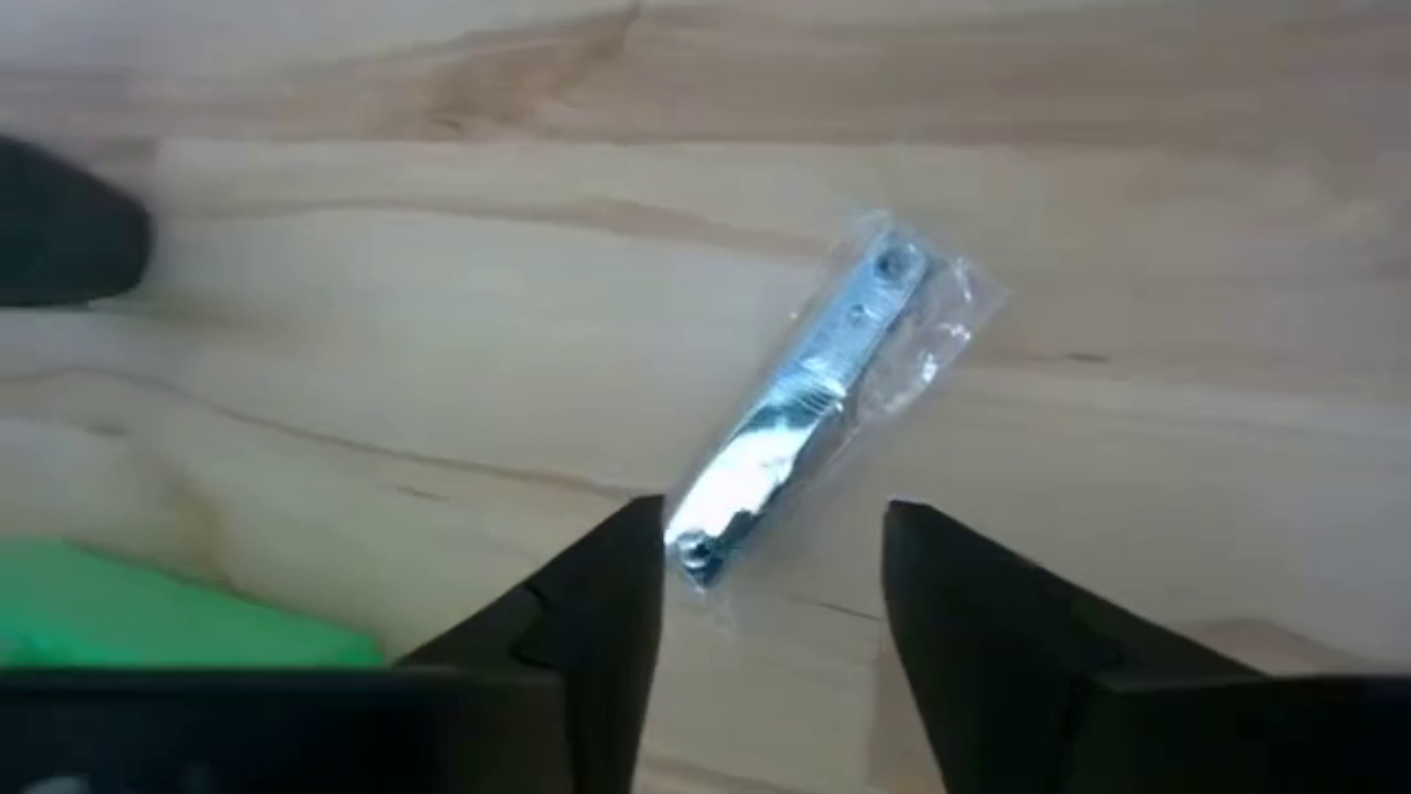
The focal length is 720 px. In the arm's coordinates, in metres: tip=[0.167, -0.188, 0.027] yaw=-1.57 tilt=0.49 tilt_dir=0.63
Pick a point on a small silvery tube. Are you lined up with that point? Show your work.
Small silvery tube: pixel (808, 406)
Spot straight below the gripper: (818, 494)
Error right in the image ≈ -0.001 m
Error up in the image ≈ 0.019 m
Image right, in the arm's axes = (cos(yaw), sin(yaw)) = (cos(-1.57), sin(-1.57)) = (0.001, -1.000)
Image up, in the arm's axes = (-sin(yaw), cos(yaw)) = (1.000, 0.001)
Move = error right × image right + error up × image up = -0.001 × (0.001, -1.000) + 0.019 × (1.000, 0.001) = (0.019, 0.001) m
New position = tip + move = (0.167, -0.188) + (0.019, 0.001) = (0.186, -0.187) m
Distance to move = √(0.019² + 0.001²) = 0.019 m
Lined up (within 0.02 m)? 0.019 < 0.02, so yes
